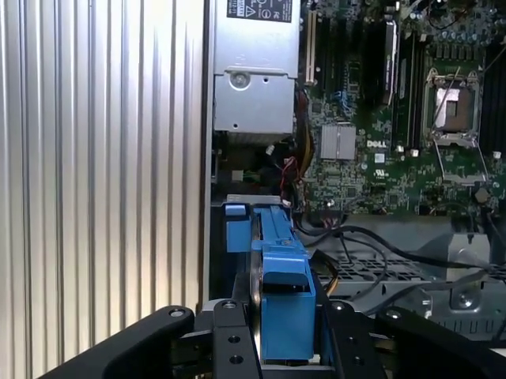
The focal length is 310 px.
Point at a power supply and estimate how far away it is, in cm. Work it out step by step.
Position in the image: (253, 88)
Edge pixels: (214, 70), (296, 73)
Apparent size = sqrt((296 - 214)^2 + (73 - 70)^2) = 82 px
Real size: about 6.4 cm
Depth = focal length * real size / apparent size = 310 * 6.4 / 82 = 24.2 cm
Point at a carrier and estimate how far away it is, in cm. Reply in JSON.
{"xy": [281, 269], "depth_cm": 12.2}
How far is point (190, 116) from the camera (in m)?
0.408
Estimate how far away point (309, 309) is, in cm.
12.1
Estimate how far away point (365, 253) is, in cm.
43.0
